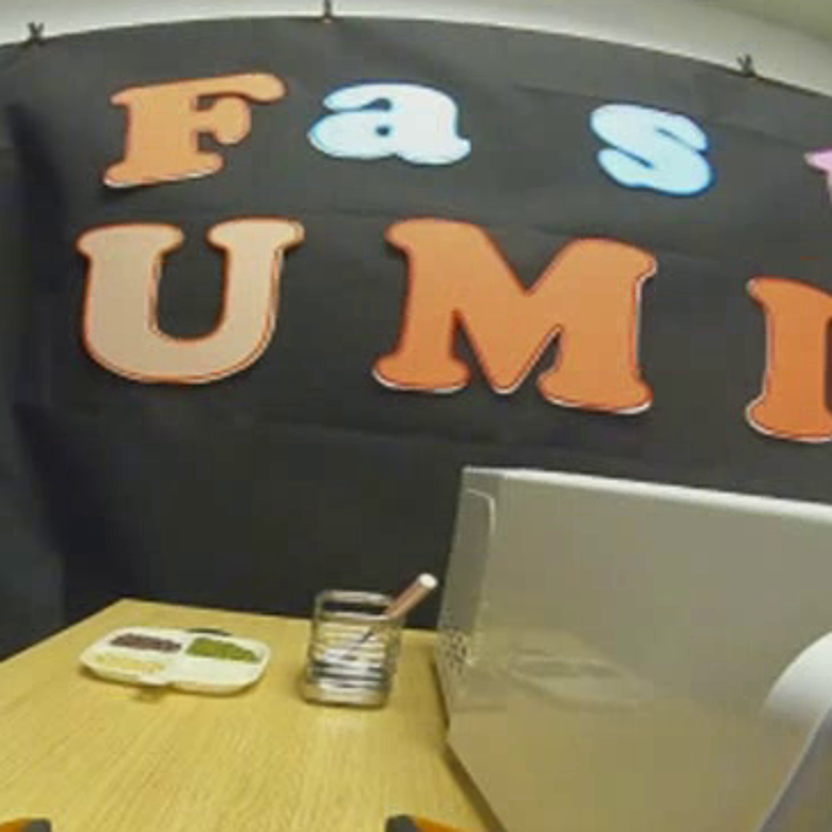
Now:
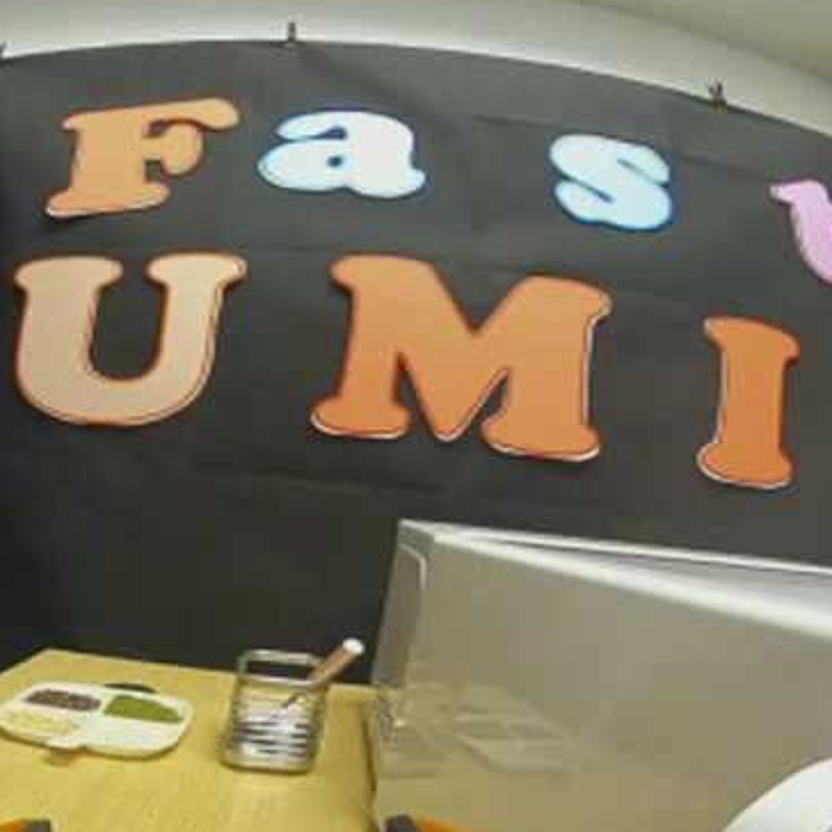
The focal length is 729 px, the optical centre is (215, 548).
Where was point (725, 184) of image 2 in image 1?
[762, 151]
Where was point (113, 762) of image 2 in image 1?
[197, 698]
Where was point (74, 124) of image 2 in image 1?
[123, 99]
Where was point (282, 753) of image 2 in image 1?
[358, 687]
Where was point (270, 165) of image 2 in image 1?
[320, 135]
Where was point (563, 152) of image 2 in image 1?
[603, 120]
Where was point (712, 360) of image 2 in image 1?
[756, 319]
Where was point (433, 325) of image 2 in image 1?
[486, 285]
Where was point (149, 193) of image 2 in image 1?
[203, 163]
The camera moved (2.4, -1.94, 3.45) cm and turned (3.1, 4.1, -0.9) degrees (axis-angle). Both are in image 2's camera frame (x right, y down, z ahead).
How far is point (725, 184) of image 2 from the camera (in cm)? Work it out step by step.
Match in image 1: (762, 151)
Lens distortion: too large to triangulate
Estimated depth: about 83.3 cm
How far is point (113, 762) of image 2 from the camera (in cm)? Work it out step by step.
Match in image 1: (197, 698)
Lens distortion: too large to triangulate
Estimated depth: about 58.1 cm
